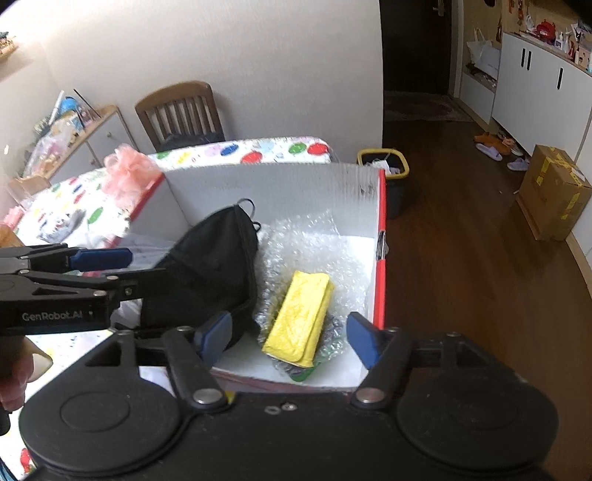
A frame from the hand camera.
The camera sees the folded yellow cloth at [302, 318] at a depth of 23cm.
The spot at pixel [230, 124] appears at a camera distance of 121cm.
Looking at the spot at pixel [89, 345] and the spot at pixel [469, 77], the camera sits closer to the spot at pixel [89, 345].
